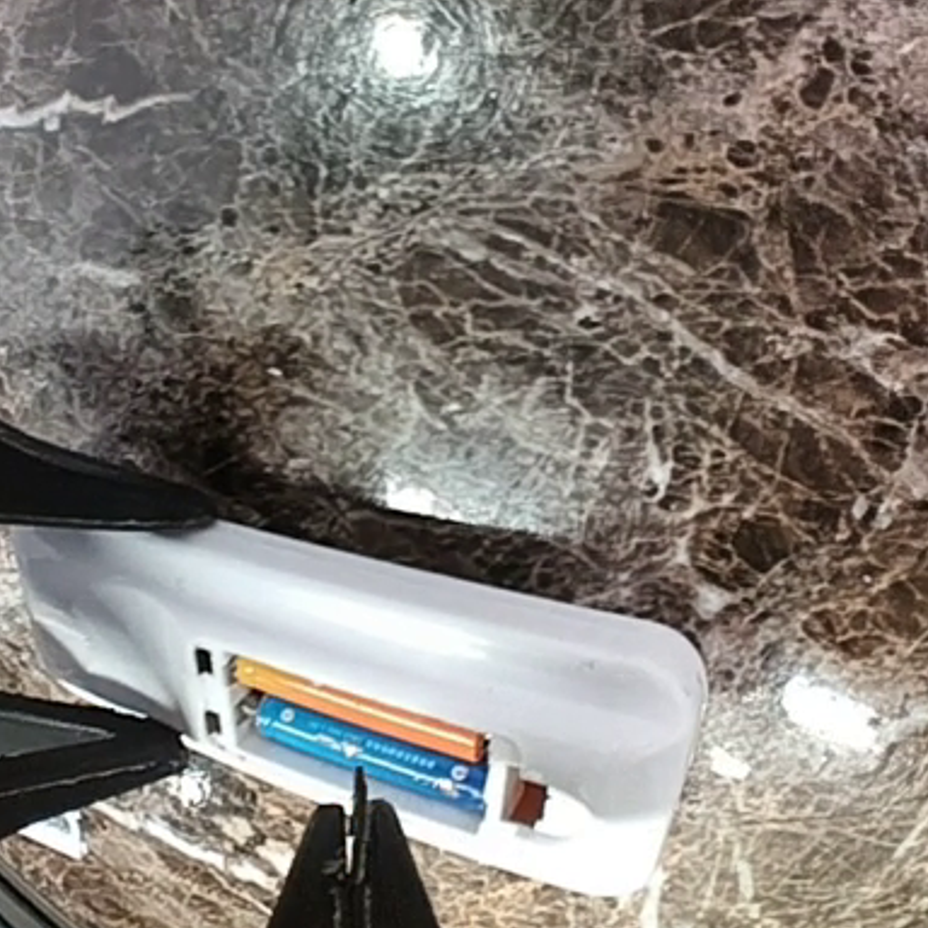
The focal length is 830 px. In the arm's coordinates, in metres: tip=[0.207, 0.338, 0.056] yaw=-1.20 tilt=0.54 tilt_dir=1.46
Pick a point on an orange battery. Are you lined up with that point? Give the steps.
Orange battery: at (428, 733)
Going straight down, the gripper lands at: (432, 739)
Gap right in the picture ≈ 0.000 m
Gap up in the picture ≈ 0.001 m
Picture right, in the arm's axes = (cos(yaw), sin(yaw)) = (cos(-1.20), sin(-1.20)) = (0.362, -0.932)
Picture up, in the arm's axes = (-sin(yaw), cos(yaw)) = (0.932, 0.362)
Move = gap right · picture right + gap up · picture up = 0.000 · (0.362, -0.932) + 0.001 · (0.932, 0.362) = (0.001, 0.000) m
Goal = tip + move = (0.207, 0.338) + (0.001, 0.000) = (0.208, 0.338) m
Distance to move = √(0.001² + 0.000²) = 0.001 m
Lined up (within 0.02 m)? 0.001 < 0.02, so yes
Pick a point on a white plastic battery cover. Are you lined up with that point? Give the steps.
White plastic battery cover: at (583, 697)
Going straight down, the gripper lands at: (432, 739)
Gap right in the picture ≈ 0.022 m
Gap up in the picture ≈ 0.012 m
Picture right, in the arm's axes = (cos(yaw), sin(yaw)) = (cos(-1.20), sin(-1.20)) = (0.362, -0.932)
Picture up, in the arm's axes = (-sin(yaw), cos(yaw)) = (0.932, 0.362)
Move = gap right · picture right + gap up · picture up = 0.022 · (0.362, -0.932) + 0.012 · (0.932, 0.362) = (0.019, -0.016) m
Goal = tip + move = (0.207, 0.338) + (0.019, -0.016) = (0.226, 0.322) m
Distance to move = √(0.019² + (-0.016)²) = 0.025 m
Lined up (within 0.02 m)? 0.025 ≥ 0.02, so no
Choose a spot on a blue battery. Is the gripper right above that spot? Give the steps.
Blue battery: at (455, 781)
Going straight down, the gripper lands at: (432, 739)
Gap right in the picture ≈ 0.005 m
Gap up in the picture ≈ -0.007 m
Picture right, in the arm's axes = (cos(yaw), sin(yaw)) = (cos(-1.20), sin(-1.20)) = (0.362, -0.932)
Picture up, in the arm's axes = (-sin(yaw), cos(yaw)) = (0.932, 0.362)
Move = gap right · picture right + gap up · picture up = 0.005 · (0.362, -0.932) + (-0.007) · (0.932, 0.362) = (-0.005, -0.007) m
Goal = tip + move = (0.207, 0.338) + (-0.005, -0.007) = (0.202, 0.331) m
Distance to move = √((-0.005)² + (-0.007)²) = 0.009 m
Lined up (within 0.02 m)? 0.009 < 0.02, so yes
